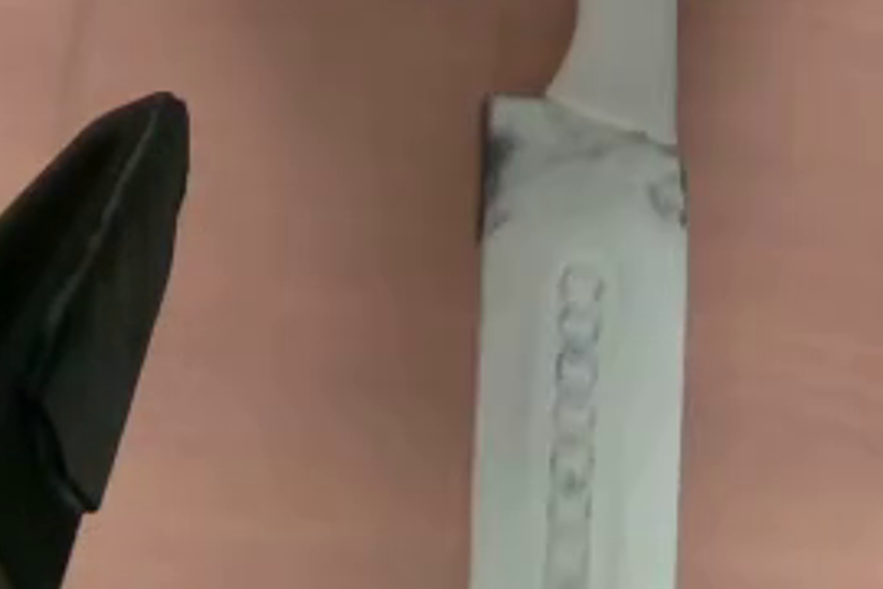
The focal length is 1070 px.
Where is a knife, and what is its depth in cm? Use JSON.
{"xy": [573, 521], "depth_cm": 21.9}
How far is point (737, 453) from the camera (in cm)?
23.3
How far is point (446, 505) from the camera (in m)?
0.230
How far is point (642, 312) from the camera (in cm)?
22.8
